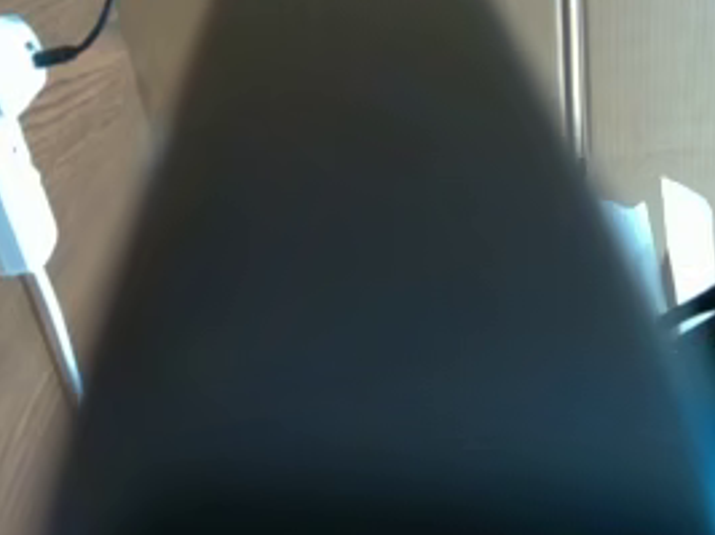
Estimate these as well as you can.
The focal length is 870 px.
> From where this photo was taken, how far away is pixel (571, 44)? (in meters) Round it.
0.90 m
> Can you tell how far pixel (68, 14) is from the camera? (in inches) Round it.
29 in
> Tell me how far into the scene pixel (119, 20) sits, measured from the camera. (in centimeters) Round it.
87 cm
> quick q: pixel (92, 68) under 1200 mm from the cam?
yes
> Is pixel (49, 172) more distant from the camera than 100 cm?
no
